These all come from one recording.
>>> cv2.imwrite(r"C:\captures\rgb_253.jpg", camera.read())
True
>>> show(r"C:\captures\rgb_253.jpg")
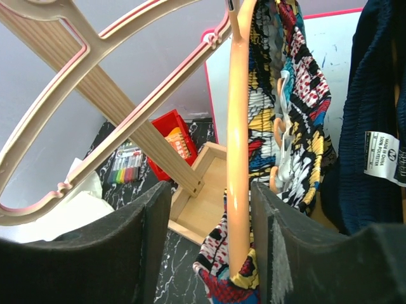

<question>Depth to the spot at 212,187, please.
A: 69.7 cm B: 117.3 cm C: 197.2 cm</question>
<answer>A: 69.7 cm</answer>
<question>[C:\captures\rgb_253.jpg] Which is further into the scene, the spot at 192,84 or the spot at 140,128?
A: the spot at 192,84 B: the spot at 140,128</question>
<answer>A: the spot at 192,84</answer>
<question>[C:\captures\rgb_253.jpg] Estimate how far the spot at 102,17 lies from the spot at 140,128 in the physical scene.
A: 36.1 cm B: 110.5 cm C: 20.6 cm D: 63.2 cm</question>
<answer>A: 36.1 cm</answer>
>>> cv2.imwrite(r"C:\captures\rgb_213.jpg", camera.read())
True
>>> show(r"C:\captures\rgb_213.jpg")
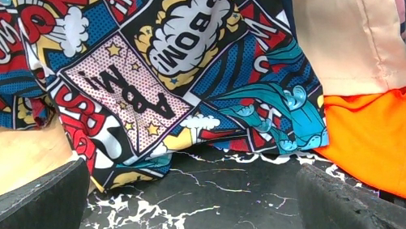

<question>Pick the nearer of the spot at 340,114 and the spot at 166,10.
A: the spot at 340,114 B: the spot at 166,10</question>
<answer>B: the spot at 166,10</answer>
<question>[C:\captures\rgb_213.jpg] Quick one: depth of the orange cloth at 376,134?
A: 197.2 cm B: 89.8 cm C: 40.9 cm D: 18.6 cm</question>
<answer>C: 40.9 cm</answer>
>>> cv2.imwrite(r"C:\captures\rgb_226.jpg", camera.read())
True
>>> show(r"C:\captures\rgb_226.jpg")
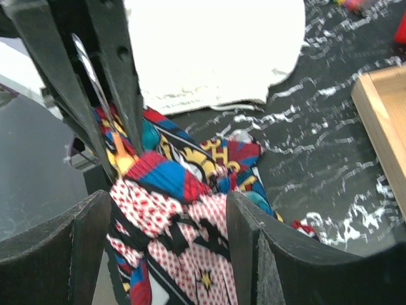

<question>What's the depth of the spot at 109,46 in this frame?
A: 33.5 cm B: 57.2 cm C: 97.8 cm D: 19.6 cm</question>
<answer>D: 19.6 cm</answer>
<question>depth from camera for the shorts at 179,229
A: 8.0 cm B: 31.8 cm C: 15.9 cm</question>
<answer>C: 15.9 cm</answer>
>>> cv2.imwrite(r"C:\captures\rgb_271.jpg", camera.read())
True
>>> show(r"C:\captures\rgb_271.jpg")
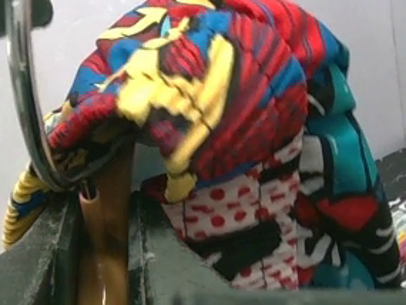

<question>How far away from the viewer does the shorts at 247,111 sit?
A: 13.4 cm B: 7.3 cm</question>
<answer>A: 13.4 cm</answer>
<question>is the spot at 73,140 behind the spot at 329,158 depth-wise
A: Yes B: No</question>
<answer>B: No</answer>
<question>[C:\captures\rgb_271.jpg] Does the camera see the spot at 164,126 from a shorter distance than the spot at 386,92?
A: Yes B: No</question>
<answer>A: Yes</answer>
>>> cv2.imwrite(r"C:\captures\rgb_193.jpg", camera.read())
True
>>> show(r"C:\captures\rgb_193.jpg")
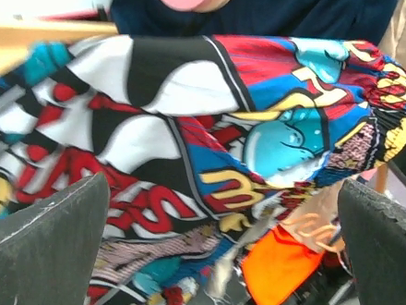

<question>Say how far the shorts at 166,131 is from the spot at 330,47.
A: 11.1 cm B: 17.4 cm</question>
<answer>A: 11.1 cm</answer>
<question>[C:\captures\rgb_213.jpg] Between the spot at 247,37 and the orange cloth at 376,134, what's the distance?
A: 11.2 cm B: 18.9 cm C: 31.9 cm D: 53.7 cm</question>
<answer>B: 18.9 cm</answer>
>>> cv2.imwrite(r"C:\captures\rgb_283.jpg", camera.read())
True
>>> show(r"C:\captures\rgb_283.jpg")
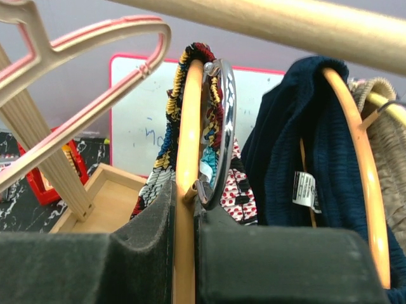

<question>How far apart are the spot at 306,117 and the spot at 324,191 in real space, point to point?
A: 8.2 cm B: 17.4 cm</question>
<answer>A: 8.2 cm</answer>
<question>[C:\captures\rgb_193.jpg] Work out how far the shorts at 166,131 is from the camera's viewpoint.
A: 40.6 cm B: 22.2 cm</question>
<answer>B: 22.2 cm</answer>
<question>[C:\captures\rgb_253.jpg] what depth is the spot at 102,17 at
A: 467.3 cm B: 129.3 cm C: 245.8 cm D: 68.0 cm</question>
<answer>D: 68.0 cm</answer>
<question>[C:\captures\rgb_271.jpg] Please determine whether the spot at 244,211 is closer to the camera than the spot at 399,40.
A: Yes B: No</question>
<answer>A: Yes</answer>
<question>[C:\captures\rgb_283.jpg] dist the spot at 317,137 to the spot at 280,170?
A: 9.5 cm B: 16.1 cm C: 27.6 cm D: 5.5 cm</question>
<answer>D: 5.5 cm</answer>
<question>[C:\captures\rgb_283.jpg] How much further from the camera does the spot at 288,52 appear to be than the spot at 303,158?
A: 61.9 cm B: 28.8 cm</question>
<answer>B: 28.8 cm</answer>
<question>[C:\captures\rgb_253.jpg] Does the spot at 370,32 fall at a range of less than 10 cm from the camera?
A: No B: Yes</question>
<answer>A: No</answer>
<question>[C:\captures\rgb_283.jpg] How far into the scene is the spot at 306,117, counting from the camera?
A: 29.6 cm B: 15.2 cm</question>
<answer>A: 29.6 cm</answer>
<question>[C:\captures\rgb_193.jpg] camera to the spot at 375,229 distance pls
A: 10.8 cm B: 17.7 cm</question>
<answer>A: 10.8 cm</answer>
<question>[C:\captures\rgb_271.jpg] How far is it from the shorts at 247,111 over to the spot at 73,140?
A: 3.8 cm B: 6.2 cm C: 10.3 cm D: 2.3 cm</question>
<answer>A: 3.8 cm</answer>
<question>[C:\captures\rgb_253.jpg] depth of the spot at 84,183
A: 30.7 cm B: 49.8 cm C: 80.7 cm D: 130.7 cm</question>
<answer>C: 80.7 cm</answer>
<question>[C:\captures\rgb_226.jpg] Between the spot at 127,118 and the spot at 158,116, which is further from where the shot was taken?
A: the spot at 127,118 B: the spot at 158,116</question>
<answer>B: the spot at 158,116</answer>
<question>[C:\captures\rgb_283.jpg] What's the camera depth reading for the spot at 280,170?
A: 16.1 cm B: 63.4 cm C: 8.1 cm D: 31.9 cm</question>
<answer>D: 31.9 cm</answer>
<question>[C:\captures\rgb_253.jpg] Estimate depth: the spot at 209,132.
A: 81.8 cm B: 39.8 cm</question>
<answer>A: 81.8 cm</answer>
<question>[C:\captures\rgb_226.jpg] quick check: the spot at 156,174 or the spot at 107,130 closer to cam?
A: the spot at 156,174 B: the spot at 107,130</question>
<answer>A: the spot at 156,174</answer>
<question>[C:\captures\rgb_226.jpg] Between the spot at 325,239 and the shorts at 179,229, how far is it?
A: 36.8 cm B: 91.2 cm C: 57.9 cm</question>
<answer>A: 36.8 cm</answer>
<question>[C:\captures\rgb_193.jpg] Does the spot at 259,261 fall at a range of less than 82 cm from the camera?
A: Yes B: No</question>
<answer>A: Yes</answer>
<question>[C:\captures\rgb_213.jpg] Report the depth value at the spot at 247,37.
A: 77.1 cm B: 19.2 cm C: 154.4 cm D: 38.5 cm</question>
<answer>D: 38.5 cm</answer>
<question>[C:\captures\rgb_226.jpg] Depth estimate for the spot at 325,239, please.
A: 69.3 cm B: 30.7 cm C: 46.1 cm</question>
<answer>C: 46.1 cm</answer>
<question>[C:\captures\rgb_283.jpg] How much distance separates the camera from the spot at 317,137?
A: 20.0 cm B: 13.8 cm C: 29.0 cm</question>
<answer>C: 29.0 cm</answer>
